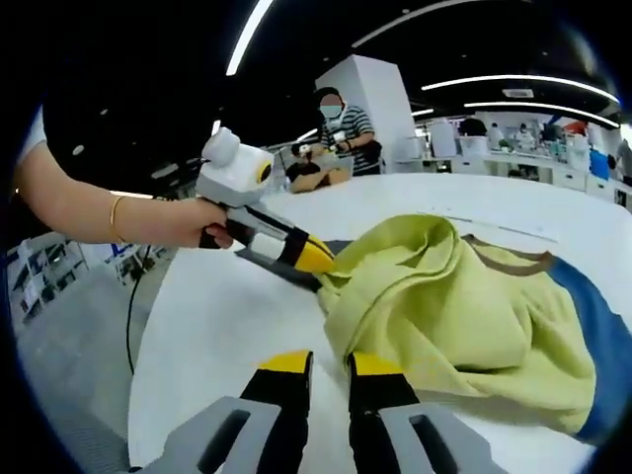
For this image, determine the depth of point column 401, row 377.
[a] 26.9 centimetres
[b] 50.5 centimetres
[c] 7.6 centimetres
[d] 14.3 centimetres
[c]

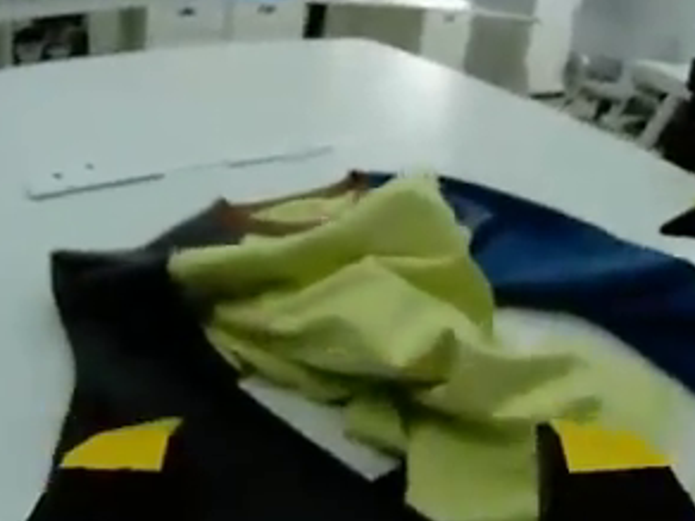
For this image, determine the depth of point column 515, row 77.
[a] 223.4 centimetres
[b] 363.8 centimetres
[b]

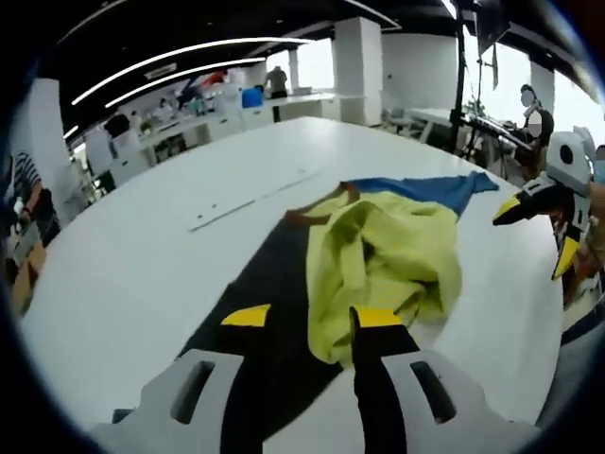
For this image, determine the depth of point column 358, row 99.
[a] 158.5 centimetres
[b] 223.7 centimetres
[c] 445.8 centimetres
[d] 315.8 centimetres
[d]

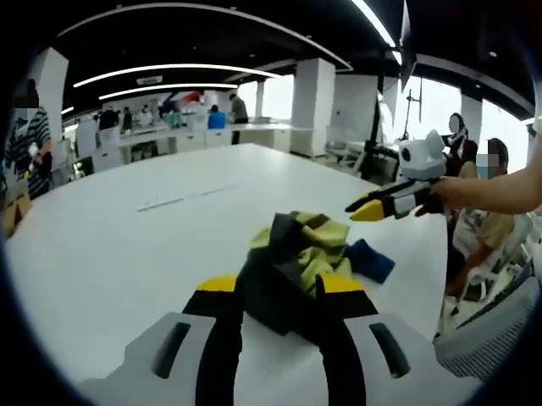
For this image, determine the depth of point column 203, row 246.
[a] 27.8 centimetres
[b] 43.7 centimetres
[a]

